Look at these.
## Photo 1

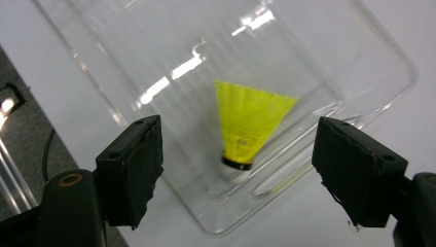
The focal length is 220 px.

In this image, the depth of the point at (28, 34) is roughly 219 mm.
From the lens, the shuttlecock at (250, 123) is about 171 mm away.
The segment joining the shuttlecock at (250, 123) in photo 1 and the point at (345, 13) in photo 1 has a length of 150 mm.
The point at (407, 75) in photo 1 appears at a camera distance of 208 mm.
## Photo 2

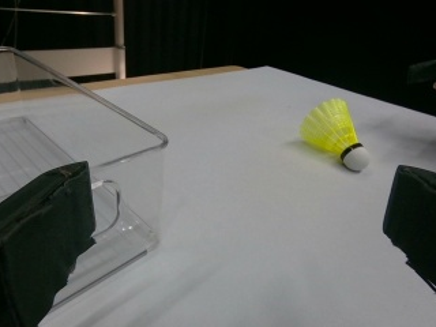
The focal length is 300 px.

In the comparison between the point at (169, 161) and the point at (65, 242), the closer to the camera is the point at (65, 242).
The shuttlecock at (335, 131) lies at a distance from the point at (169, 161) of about 189 mm.
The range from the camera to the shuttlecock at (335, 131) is 337 mm.
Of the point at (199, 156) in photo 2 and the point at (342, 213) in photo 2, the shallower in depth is the point at (342, 213) in photo 2.
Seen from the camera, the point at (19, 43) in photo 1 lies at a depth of 219 mm.
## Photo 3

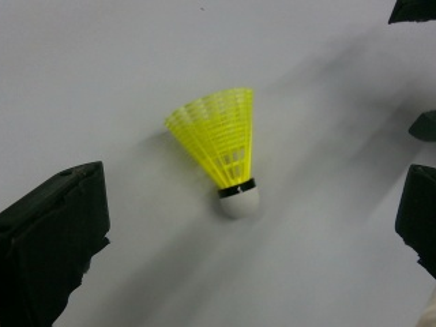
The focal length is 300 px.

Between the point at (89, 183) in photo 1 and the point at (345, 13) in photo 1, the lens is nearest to the point at (89, 183) in photo 1.
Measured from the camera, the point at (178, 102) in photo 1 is 210 mm away.
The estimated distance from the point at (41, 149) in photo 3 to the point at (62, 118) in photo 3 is 26 mm.
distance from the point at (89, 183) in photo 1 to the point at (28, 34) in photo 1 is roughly 240 mm
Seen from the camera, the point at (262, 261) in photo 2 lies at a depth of 204 mm.
